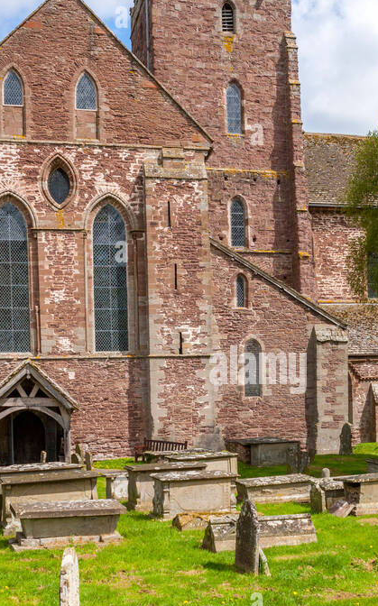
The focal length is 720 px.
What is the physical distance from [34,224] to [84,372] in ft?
16.8

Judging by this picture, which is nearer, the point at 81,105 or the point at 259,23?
the point at 81,105

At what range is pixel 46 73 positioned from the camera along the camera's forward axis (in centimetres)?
2587

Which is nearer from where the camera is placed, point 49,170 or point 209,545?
point 209,545

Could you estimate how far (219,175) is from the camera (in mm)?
33309

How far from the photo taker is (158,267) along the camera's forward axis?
25145mm

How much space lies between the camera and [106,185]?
25.7 meters

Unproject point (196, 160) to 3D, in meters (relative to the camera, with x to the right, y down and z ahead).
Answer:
(0.31, -4.90, 26.39)

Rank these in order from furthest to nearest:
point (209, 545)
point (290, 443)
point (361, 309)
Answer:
1. point (361, 309)
2. point (290, 443)
3. point (209, 545)

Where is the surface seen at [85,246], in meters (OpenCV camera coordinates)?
(-3.45, -1.82, 25.26)

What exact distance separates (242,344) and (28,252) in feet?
26.7

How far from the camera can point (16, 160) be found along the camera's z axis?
82.5ft

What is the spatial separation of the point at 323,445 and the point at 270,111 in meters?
16.0

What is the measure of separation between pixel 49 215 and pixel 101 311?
11.7ft

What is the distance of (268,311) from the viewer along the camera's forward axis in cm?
2726

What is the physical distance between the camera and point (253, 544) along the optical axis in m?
10.5

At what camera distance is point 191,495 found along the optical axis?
15526 millimetres

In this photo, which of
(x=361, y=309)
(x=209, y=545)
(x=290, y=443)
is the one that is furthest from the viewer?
(x=361, y=309)

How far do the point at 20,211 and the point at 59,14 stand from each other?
680cm

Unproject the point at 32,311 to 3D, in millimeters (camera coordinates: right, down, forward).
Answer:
(-5138, 359, 24662)

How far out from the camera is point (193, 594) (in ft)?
31.1

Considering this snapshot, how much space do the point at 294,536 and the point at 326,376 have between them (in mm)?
14983

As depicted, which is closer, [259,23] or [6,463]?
[6,463]
